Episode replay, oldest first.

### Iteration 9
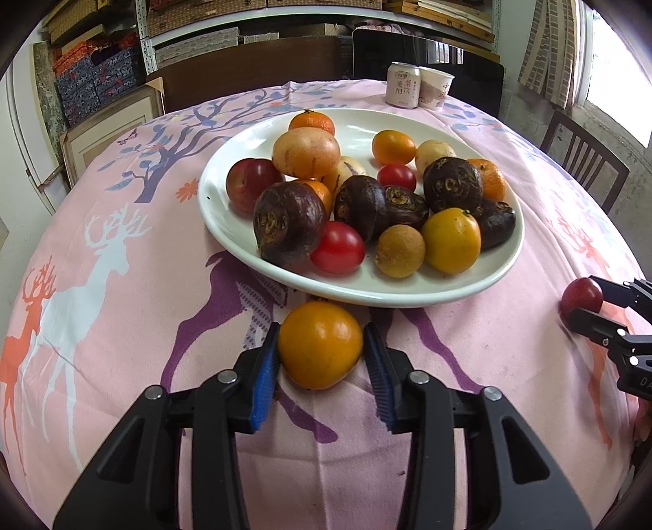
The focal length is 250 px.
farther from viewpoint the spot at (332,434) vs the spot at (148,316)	the spot at (148,316)

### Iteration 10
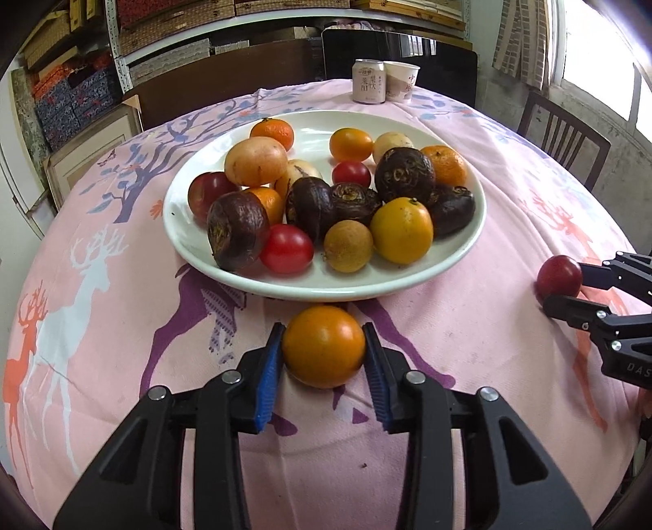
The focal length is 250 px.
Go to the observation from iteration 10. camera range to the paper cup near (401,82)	14 in

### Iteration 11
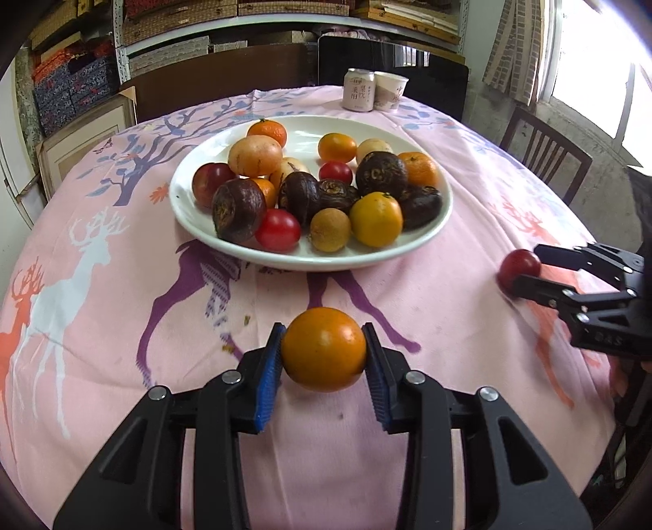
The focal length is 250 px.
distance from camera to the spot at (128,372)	4 in
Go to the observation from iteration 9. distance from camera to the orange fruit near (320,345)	4 in
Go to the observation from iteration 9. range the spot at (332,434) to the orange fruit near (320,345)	2 in
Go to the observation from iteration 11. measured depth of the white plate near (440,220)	6 in
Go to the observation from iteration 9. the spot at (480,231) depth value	5 in
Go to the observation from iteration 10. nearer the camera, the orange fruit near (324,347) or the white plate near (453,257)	the orange fruit
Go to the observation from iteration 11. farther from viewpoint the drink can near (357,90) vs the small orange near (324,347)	the drink can
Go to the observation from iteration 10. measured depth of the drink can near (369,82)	14 in
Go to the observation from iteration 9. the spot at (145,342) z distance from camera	5 in
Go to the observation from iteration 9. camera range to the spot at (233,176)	6 in
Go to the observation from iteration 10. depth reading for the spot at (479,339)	5 in
